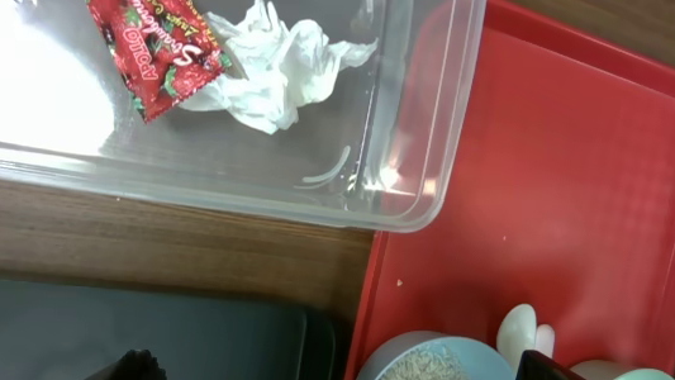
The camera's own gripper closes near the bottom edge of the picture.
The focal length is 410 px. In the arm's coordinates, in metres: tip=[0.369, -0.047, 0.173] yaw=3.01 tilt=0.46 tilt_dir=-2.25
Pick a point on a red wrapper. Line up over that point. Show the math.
Red wrapper: at (157, 36)
Spot straight below the gripper: (270, 258)
Error right in the picture ~ -0.062 m
Error up in the picture ~ 0.124 m
Picture right, in the arm's axes = (cos(yaw), sin(yaw)) = (cos(3.01), sin(3.01)) = (-0.991, 0.131)
Picture up, in the arm's axes = (-sin(yaw), cos(yaw)) = (-0.131, -0.991)
Move = error right * picture right + error up * picture up = -0.062 * (-0.991, 0.131) + 0.124 * (-0.131, -0.991) = (0.045, -0.131) m
Target = tip + move = (0.369, -0.047) + (0.045, -0.131) = (0.414, -0.178) m
Length of the move = sqrt(0.045**2 + (-0.131)**2) = 0.139 m
Already lined up (within 0.02 m)? 0.139 >= 0.02, so no
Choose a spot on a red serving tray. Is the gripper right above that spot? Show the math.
Red serving tray: at (569, 231)
Spot straight below the gripper: (270, 258)
Error right in the picture ~ 0.237 m
Error up in the picture ~ 0.015 m
Picture right, in the arm's axes = (cos(yaw), sin(yaw)) = (cos(3.01), sin(3.01)) = (-0.991, 0.131)
Picture up, in the arm's axes = (-sin(yaw), cos(yaw)) = (-0.131, -0.991)
Move = error right * picture right + error up * picture up = 0.237 * (-0.991, 0.131) + 0.015 * (-0.131, -0.991) = (-0.237, 0.016) m
Target = tip + move = (0.369, -0.047) + (-0.237, 0.016) = (0.132, -0.031) m
Length of the move = sqrt((-0.237)**2 + 0.016**2) = 0.238 m
Lined up (within 0.02 m)? 0.238 >= 0.02, so no
